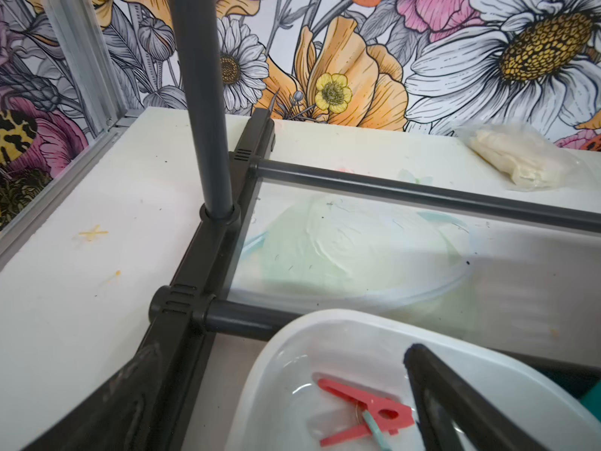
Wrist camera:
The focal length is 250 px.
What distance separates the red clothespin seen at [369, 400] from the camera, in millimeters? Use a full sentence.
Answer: The red clothespin seen at [369, 400] appears at a camera distance of 155 mm.
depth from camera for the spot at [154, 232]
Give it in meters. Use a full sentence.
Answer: The camera is separated from the spot at [154, 232] by 0.231 m.
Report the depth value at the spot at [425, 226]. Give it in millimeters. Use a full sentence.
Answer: The range from the camera to the spot at [425, 226] is 283 mm.
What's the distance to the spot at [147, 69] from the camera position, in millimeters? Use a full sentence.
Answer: The distance between the lens and the spot at [147, 69] is 357 mm.
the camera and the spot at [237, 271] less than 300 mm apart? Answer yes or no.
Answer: Yes.
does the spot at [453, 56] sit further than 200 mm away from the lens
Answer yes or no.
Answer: Yes.
